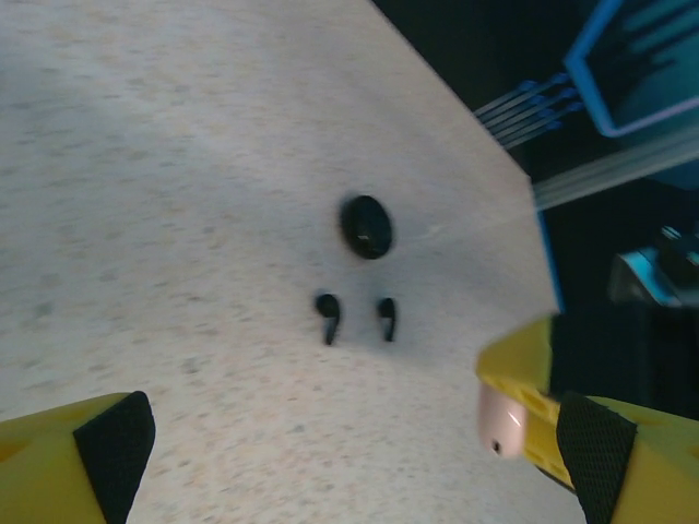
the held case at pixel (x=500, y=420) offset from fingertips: 3 inches to the right, 3 inches down and 3 inches forward
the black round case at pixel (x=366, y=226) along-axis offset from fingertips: 9 inches
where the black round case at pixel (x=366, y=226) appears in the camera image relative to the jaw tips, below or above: above
